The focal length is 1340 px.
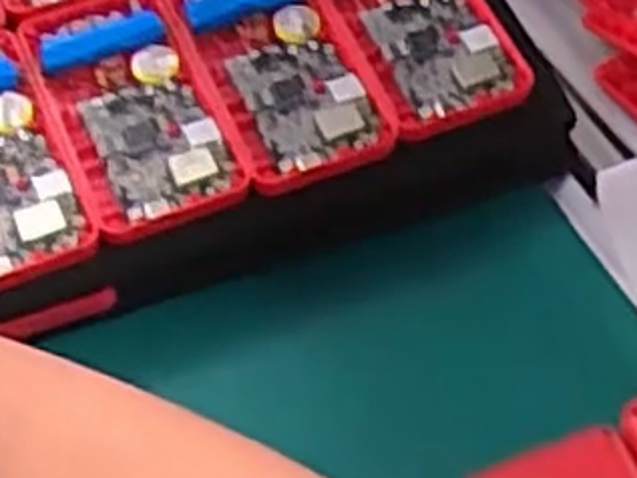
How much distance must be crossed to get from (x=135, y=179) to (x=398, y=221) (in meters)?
0.107

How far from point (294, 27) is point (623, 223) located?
15.9cm

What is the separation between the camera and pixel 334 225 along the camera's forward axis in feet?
1.755

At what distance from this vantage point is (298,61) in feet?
1.806

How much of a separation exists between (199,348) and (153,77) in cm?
11.2

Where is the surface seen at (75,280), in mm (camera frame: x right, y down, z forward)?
(-92, 15, 509)

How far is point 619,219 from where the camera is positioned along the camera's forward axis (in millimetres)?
524

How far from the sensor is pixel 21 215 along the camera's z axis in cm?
50.6

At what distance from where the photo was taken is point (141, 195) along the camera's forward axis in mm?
516

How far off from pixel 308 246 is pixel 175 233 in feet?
0.181

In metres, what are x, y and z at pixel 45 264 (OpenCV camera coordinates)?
(-0.101, 0.009, 0.500)

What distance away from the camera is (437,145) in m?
0.526

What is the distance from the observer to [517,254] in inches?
21.47

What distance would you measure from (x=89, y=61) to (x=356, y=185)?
0.400 ft

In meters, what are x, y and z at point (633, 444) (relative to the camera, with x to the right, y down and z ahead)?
(0.108, 0.070, 0.458)

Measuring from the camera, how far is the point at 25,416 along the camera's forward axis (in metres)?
0.376

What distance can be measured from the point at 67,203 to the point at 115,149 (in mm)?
32

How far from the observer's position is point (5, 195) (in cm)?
51.3
